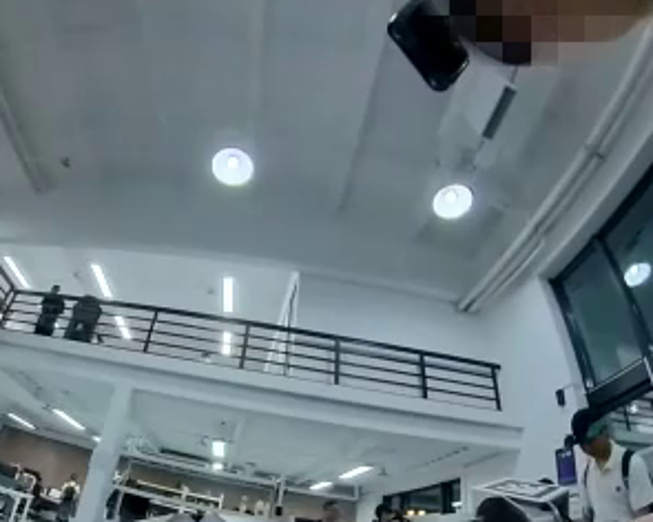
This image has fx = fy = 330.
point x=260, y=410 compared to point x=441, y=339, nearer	point x=260, y=410
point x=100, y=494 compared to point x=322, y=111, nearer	point x=100, y=494
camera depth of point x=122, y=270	4.89 m
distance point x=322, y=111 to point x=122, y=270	3.85 m
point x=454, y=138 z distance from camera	4.59 m
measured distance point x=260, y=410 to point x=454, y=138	4.17 m
